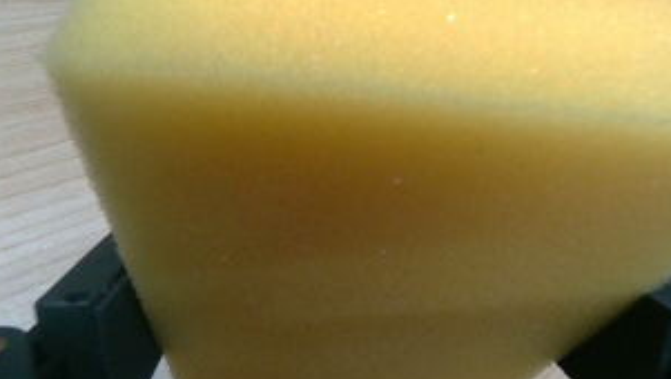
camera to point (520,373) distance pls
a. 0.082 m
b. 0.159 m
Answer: a.
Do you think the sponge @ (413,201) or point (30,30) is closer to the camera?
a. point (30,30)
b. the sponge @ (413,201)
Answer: b.
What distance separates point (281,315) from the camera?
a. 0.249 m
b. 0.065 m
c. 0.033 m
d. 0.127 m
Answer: b.
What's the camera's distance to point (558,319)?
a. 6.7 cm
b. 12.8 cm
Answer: a.
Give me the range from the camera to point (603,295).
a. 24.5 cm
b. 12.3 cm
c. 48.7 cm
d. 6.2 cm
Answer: d.
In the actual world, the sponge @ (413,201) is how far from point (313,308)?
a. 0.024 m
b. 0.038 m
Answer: a.
